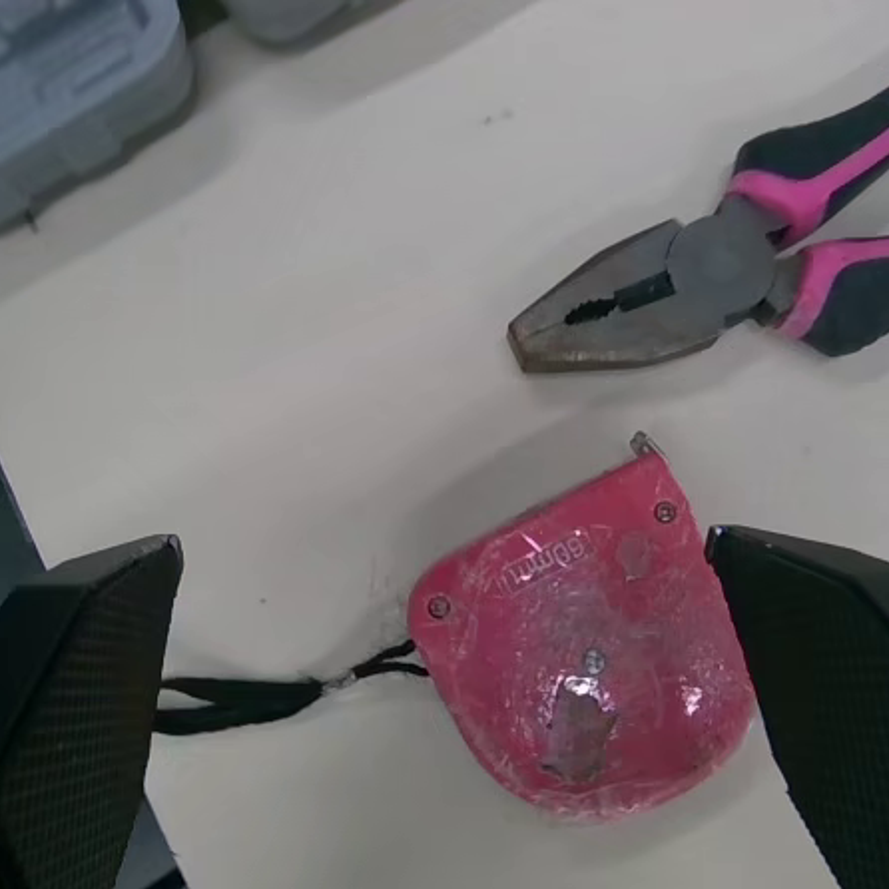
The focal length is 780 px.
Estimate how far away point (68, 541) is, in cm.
17.7
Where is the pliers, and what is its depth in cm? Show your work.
Pixel: (656, 297)
Endpoints: (740, 149), (831, 355)
Apparent span = sqrt((831 - 740)^2 + (355 - 149)^2) = 225 px
Actual span: about 4.8 cm
Distance = focal length * actual span / apparent span = 780 * 4.8 / 225 = 16.6 cm
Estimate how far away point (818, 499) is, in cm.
15.9
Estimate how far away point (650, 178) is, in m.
0.179
